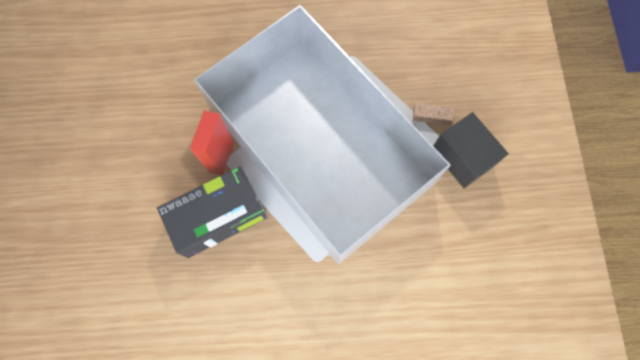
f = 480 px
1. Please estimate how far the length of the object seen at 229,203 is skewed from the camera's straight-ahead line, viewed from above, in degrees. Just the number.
64
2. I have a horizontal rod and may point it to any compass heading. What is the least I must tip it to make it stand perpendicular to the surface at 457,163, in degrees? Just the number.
1
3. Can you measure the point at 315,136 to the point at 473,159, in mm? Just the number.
274
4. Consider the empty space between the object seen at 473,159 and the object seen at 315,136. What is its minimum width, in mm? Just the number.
35
